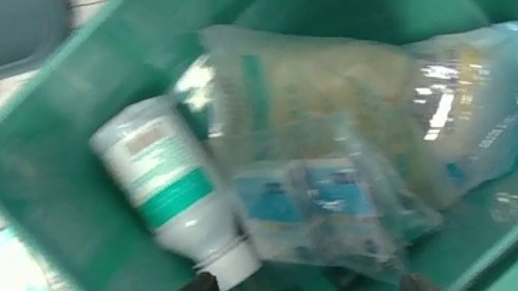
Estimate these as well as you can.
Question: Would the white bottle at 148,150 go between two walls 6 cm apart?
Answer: yes

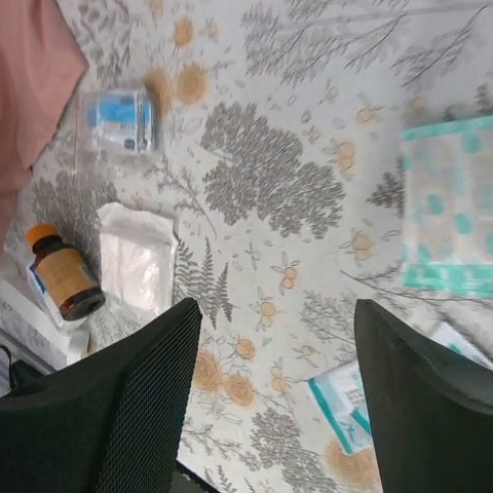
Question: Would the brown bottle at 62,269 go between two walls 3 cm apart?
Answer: no

